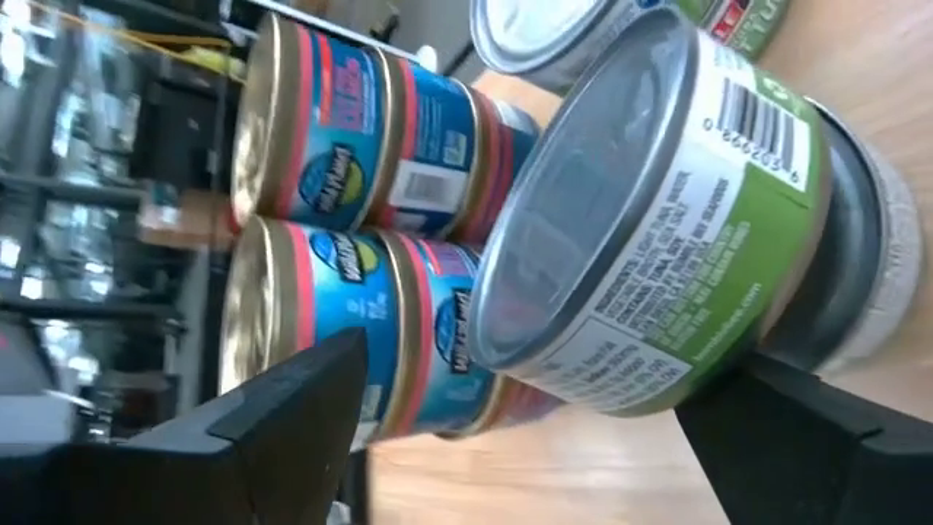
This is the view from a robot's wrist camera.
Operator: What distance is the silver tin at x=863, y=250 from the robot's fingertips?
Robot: 7.5 centimetres
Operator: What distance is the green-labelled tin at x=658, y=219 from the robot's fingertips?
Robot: 5.1 centimetres
